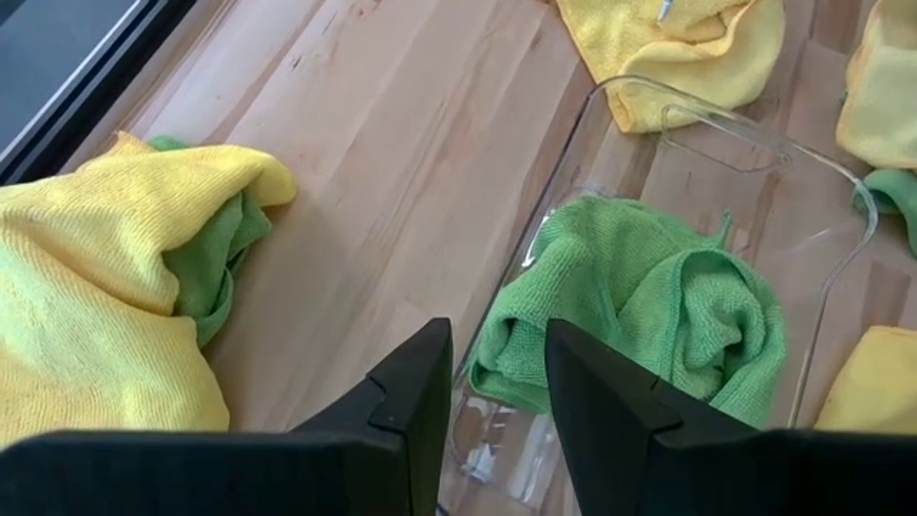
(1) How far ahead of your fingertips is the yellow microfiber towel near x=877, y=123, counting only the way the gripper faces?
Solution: 10.6 inches
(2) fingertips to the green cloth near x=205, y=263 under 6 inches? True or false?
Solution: false
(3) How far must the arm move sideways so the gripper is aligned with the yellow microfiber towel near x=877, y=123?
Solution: right 12.0 inches
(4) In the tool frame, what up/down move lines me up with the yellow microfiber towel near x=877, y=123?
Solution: up 1.4 inches
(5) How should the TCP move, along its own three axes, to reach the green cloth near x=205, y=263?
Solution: left 6.4 inches, down 1.5 inches, forward 6.2 inches
